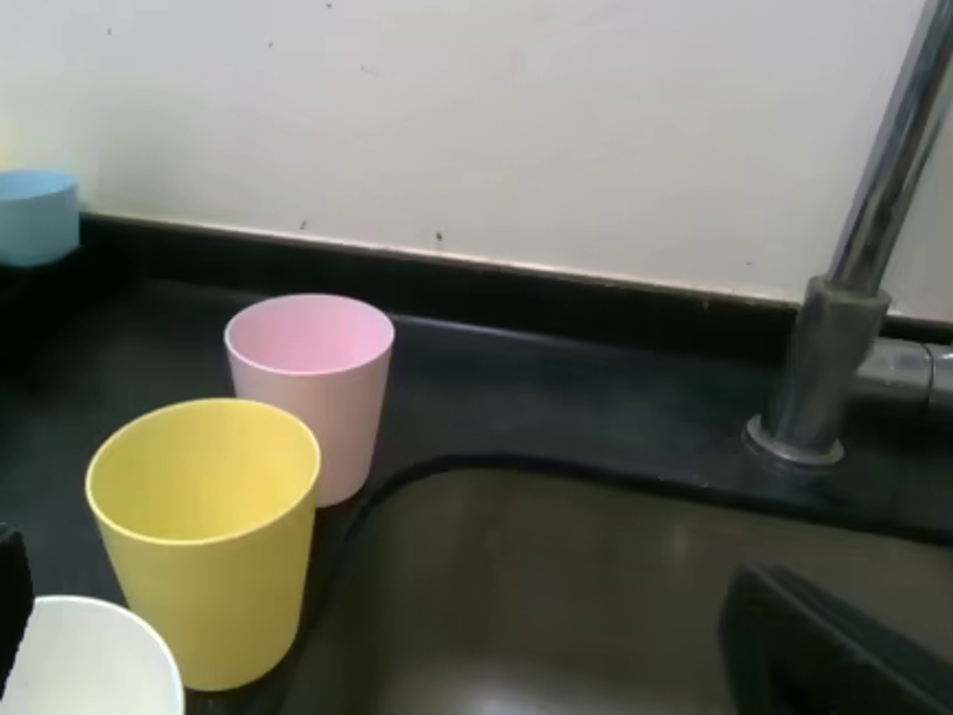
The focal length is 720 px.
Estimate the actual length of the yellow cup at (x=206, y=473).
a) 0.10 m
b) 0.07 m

a

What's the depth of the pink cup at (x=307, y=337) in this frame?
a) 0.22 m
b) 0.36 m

b

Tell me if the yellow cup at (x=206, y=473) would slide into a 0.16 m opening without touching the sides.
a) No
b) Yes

b

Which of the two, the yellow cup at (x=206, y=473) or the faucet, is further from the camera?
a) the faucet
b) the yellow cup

a

